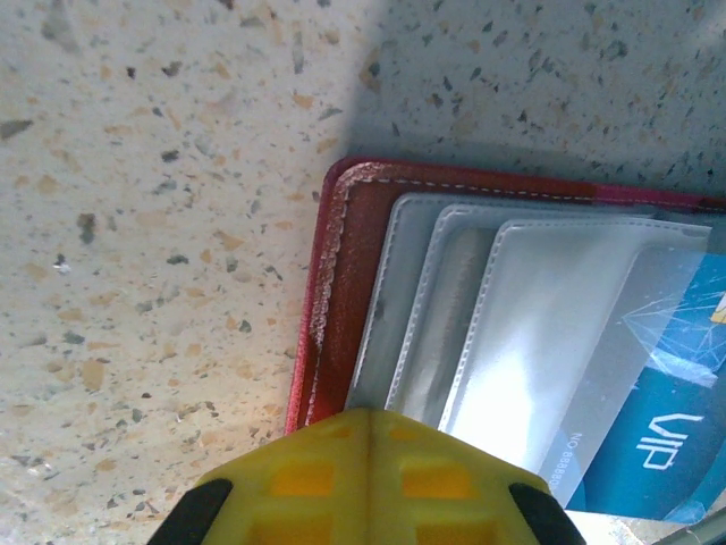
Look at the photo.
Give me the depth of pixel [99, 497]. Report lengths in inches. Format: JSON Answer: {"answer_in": 3.2}
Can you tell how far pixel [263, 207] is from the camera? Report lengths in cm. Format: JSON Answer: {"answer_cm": 7.0}
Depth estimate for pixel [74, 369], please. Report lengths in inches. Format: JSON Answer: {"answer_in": 2.7}
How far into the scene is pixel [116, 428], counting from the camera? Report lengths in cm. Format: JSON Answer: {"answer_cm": 7.6}
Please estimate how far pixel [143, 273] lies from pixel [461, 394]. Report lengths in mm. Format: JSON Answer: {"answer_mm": 68}
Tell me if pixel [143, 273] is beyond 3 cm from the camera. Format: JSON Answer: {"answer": true}
